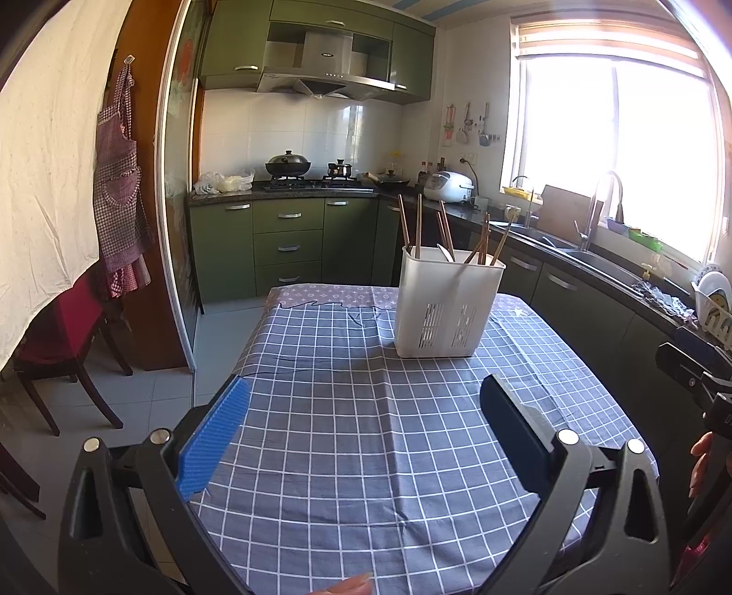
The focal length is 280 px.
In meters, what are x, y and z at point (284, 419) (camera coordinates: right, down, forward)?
(-0.092, 0.139, 0.298)

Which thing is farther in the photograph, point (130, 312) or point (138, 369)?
point (138, 369)

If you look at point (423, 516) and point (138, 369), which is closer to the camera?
point (423, 516)

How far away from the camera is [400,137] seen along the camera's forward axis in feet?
7.378

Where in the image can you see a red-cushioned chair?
(59, 338)

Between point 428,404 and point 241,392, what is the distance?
0.286m

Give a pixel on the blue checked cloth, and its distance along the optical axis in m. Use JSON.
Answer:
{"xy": [366, 435], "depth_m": 0.290}

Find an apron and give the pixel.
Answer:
[119, 183]

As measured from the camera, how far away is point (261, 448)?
25.6cm

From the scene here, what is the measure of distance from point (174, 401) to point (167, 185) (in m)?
1.014

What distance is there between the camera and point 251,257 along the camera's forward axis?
1.712 metres

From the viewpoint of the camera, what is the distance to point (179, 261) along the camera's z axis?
4.020 feet

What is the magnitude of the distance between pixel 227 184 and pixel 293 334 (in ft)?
5.282

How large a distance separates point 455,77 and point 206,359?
2.613 metres

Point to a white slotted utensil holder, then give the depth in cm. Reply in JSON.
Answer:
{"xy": [445, 302], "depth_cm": 37.5}

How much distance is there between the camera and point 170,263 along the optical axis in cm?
99.6

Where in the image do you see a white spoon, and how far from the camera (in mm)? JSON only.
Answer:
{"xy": [444, 253], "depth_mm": 380}

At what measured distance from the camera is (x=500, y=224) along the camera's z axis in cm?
124.7

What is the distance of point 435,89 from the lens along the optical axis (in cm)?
177.0

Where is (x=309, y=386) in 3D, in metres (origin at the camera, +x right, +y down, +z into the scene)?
(-0.071, 0.113, 0.352)

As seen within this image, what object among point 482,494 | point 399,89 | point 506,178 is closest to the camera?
point 482,494

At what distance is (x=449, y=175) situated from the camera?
1.635 m
